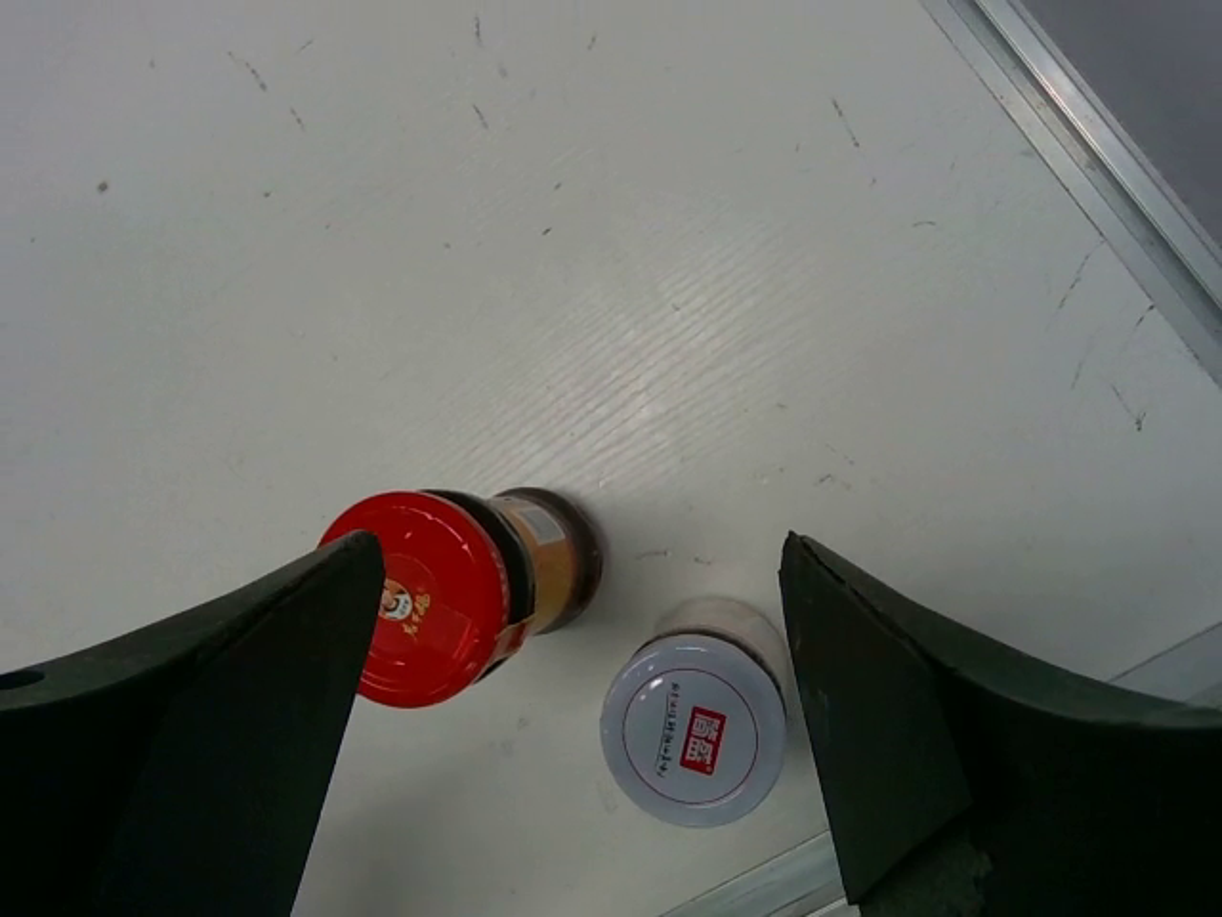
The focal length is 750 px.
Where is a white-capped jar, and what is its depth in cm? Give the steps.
Position in the image: (694, 711)
Edges: (604, 709), (783, 714)
Size in the image = sqrt((783 - 604)^2 + (714 - 709)^2) = 179 px
Physical size: about 5.9 cm
Distance from the camera = focal length * physical size / size in the image = 750 * 5.9 / 179 = 24.7 cm
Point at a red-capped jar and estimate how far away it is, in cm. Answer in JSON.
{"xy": [485, 574], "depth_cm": 22.0}
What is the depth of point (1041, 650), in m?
0.31
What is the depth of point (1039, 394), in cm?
30.8
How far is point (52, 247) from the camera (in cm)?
42.6
